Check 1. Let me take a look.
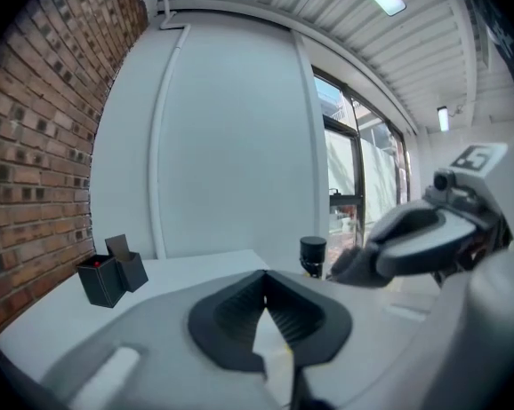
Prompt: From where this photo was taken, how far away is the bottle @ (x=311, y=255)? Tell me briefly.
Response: It's roughly 0.142 m from the lens.

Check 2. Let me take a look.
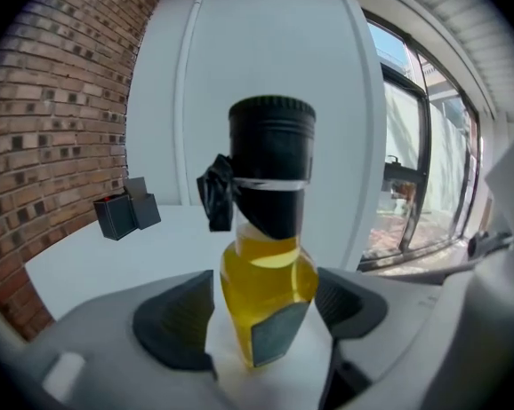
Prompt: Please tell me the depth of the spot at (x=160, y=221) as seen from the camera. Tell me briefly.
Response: The camera is 0.405 m from the spot at (x=160, y=221).

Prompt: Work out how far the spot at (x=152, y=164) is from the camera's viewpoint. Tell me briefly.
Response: Around 0.551 m.

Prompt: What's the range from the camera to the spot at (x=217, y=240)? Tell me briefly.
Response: Close to 0.325 m.

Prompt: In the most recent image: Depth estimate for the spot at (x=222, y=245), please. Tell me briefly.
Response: It's about 0.308 m away.

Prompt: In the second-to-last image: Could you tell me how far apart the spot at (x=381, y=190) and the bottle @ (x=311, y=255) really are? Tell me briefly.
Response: Approximately 2.325 m.

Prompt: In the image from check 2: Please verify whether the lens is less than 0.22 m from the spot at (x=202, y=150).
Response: no

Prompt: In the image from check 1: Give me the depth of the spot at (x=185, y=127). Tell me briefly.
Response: Maybe 0.538 m.

